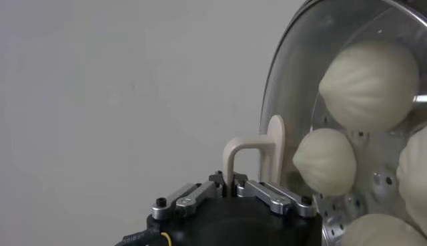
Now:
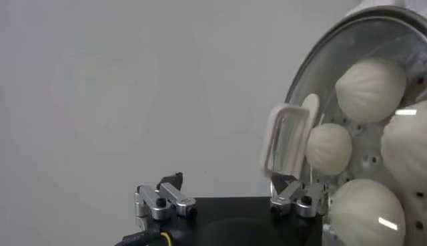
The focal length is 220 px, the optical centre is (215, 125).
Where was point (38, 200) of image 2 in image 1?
out of view
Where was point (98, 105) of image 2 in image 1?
[65, 142]
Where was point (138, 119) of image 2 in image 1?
[112, 147]
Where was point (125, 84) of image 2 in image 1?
[88, 112]
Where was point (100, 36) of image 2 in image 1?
[47, 64]
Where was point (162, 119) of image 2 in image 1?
[138, 142]
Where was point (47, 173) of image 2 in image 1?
[28, 224]
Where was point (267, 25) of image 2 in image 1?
[235, 9]
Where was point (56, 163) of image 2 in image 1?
[35, 212]
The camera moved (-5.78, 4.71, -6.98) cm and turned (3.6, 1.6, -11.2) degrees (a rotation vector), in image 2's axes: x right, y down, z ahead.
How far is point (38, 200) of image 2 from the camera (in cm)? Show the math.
In image 1: out of view, so can't triangulate
Depth by eye: about 52.8 cm
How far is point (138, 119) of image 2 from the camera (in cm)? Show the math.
In image 1: (112, 147)
Lens distortion: small
Corrected for the turn = (112, 147) rotated by (-3.6, -1.6, 11.2) degrees = (100, 140)
Disparity in x = 100 - 138 = -38 px
Pixels from centre = 100 - 215 = -115 px
Depth = (focal length * move right - pixels from centre * move ahead) / disparity = (220 * (-5.78) - (-115) * (-6.98)) / (-38) = (-1271.6 - 802.7) / (-38) = -2074.3 / (-38) = 54.6 cm
